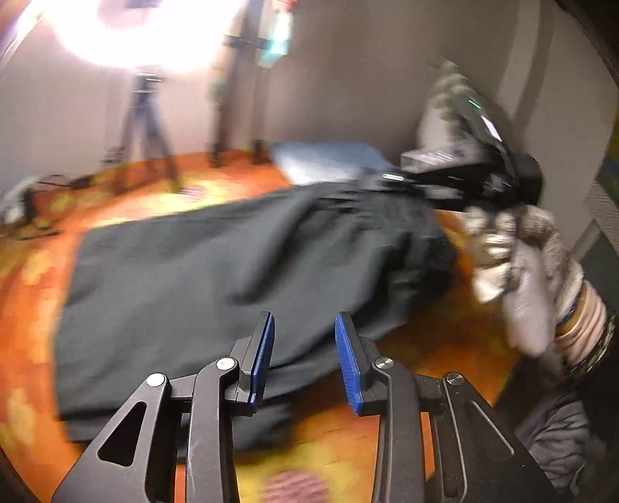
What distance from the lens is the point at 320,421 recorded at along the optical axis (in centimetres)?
16.9

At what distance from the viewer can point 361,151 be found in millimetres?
507

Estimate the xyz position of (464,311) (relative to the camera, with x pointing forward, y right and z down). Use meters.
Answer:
(0.299, 0.244, 0.085)

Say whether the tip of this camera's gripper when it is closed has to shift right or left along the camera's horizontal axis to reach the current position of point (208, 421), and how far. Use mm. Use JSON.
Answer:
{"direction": "left", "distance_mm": 26}

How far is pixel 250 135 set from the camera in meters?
0.55

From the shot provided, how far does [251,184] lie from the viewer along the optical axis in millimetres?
434

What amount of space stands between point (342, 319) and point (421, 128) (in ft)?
2.36

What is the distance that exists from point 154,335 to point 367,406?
0.19 meters

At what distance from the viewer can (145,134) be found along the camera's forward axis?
1.042ft

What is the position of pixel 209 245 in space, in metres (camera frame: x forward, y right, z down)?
(0.241, -0.102, -0.012)

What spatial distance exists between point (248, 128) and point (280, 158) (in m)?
0.17

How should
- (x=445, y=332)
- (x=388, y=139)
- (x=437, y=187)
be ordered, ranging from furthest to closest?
(x=388, y=139), (x=445, y=332), (x=437, y=187)

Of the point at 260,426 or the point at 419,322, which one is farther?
the point at 419,322

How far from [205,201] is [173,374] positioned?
294 millimetres

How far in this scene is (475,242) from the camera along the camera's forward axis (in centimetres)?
15.7

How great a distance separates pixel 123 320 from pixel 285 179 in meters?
0.38

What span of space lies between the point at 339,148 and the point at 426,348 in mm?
461

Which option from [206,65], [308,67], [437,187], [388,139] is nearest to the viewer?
[437,187]

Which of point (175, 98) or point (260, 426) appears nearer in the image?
point (260, 426)

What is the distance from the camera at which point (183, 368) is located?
6.11 inches

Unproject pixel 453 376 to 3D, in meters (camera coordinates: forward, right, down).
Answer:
(0.065, 0.053, 0.043)

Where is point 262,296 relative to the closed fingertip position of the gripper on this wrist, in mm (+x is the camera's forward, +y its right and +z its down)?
(77, -38, 1)

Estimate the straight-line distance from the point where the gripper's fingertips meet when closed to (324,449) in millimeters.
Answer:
131

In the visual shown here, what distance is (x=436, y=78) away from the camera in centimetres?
48.5

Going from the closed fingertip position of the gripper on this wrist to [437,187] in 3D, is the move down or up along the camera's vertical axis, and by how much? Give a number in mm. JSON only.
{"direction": "up", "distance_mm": 97}

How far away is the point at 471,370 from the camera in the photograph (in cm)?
22.7

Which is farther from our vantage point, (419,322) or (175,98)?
(175,98)
